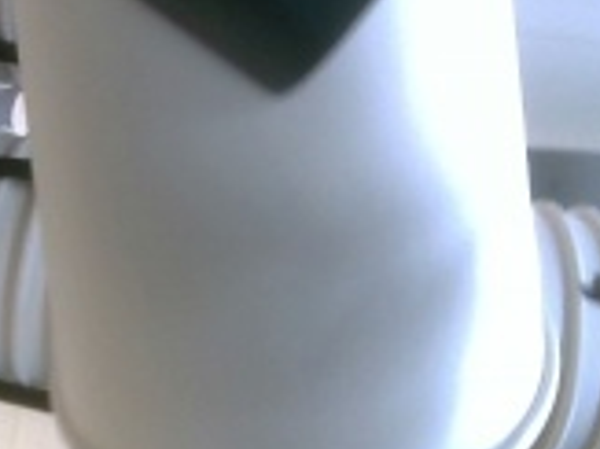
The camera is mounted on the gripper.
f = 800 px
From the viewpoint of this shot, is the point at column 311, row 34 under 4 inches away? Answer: Yes
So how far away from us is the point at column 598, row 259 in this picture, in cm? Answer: Estimated at 24.5 centimeters.
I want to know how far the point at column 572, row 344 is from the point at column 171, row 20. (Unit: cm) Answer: I'd say 18.5 centimeters.
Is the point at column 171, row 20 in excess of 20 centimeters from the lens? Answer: No
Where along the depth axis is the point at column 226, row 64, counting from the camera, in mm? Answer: It's 84 millimeters away.
